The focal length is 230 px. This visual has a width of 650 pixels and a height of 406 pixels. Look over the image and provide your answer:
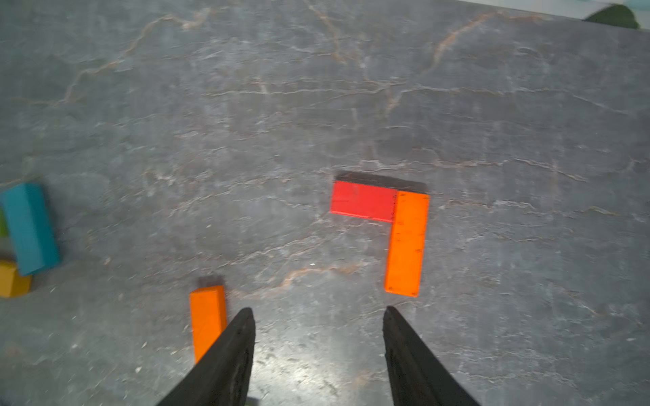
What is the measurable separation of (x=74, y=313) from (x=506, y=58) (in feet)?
1.73

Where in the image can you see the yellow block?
[13,281]

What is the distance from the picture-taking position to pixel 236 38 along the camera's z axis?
25.9cm

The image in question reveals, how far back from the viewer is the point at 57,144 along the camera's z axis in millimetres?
266

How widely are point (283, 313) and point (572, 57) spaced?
381 millimetres

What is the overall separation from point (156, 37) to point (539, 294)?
1.592 feet

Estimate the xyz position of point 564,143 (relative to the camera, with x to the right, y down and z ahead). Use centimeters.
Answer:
(24.4, -4.9, 22.6)

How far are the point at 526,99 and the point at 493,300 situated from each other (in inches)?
7.50

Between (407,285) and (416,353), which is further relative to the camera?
(407,285)

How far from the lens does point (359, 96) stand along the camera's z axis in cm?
24.5

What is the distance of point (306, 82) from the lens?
9.85 inches

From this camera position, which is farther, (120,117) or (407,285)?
(120,117)

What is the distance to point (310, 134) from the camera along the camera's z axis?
24.6cm

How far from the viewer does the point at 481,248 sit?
22.7 cm

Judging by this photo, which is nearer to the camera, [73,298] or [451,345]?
[451,345]

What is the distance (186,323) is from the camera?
0.793 ft

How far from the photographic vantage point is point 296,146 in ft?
0.81

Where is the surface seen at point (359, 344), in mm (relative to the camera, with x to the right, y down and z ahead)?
(40, 138, 228)
